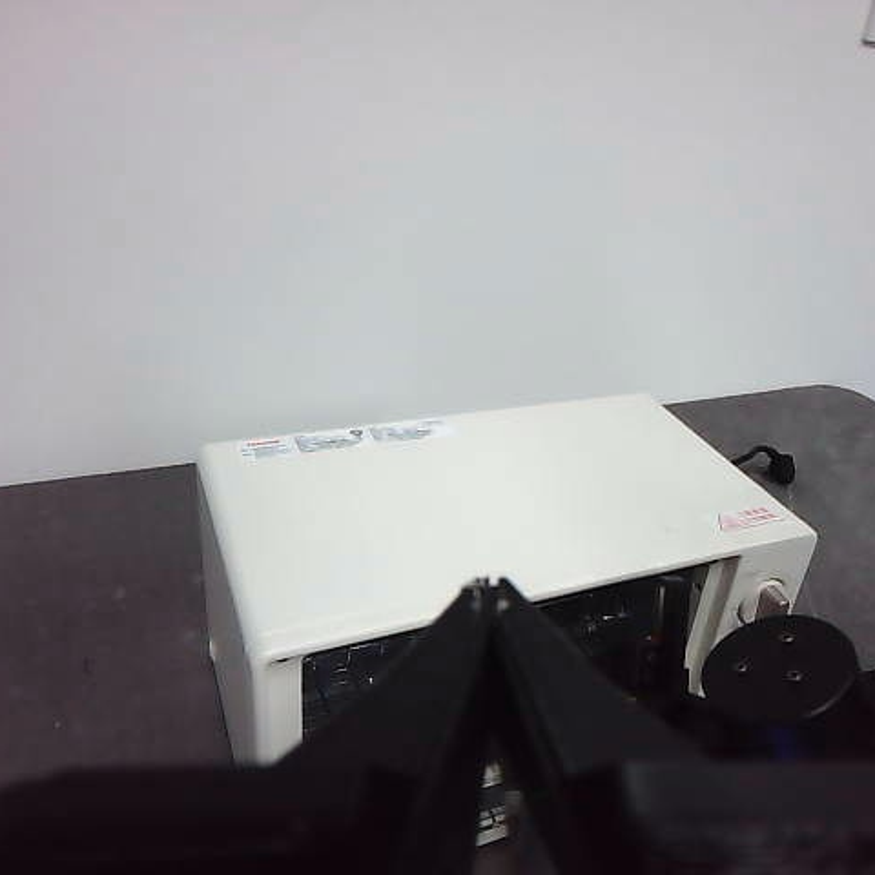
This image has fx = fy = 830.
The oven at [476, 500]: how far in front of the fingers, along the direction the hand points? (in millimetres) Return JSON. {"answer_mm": 376}
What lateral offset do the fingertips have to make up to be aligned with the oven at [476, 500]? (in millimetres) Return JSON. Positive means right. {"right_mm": -9}
